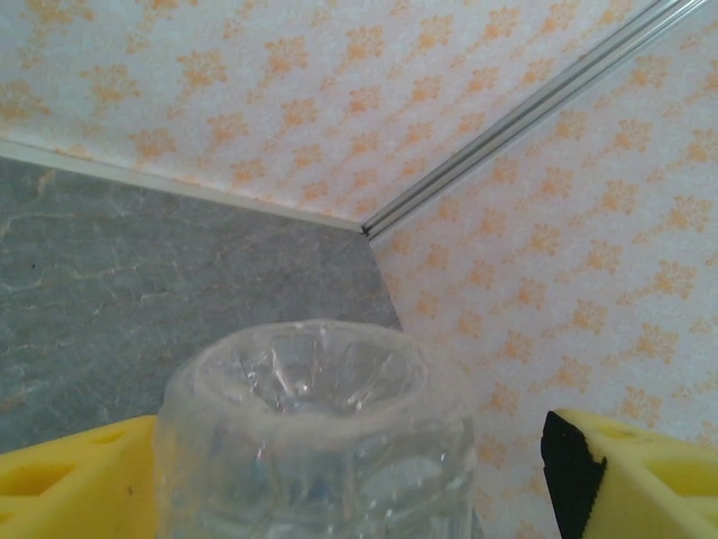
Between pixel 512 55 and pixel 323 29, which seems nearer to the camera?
pixel 323 29

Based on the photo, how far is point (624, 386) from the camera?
25.28 inches

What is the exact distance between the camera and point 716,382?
578mm

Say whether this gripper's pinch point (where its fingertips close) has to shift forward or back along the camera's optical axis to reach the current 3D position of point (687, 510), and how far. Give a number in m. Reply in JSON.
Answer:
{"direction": "back", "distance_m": 0.038}

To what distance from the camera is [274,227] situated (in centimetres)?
69.4

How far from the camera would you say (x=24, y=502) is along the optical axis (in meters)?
0.06

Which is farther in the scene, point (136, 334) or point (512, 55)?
point (512, 55)

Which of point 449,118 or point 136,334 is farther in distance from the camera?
point 449,118

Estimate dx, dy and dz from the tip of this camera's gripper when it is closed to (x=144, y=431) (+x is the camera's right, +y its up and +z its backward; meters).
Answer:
(-0.041, 0.004, 0.011)

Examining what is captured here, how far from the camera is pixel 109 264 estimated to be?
1.526ft

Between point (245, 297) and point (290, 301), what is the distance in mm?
77

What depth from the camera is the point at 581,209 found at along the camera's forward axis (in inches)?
27.34

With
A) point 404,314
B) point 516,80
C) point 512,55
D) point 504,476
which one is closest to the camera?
point 512,55

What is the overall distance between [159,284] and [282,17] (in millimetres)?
318

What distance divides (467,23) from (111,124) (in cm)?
44.6

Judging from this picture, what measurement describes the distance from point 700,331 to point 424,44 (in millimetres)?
530

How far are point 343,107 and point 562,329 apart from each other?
0.48 meters

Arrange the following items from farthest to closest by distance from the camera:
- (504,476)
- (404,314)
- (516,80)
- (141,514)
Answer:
(404,314) → (504,476) → (516,80) → (141,514)

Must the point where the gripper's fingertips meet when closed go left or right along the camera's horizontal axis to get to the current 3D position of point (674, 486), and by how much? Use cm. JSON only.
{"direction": "right", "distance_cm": 5.0}

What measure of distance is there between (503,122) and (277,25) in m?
0.45

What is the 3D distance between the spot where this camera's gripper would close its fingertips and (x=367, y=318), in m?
0.67

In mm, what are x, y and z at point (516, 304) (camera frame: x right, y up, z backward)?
(278, -58, -751)

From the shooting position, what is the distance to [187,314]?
19.86 inches

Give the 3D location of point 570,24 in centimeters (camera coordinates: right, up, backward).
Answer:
(30.2, 34.3, -60.9)

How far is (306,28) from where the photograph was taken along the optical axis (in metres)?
0.48

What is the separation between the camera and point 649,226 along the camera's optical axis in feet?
2.08

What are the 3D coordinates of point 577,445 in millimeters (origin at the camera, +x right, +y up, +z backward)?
(40, -31, -78)
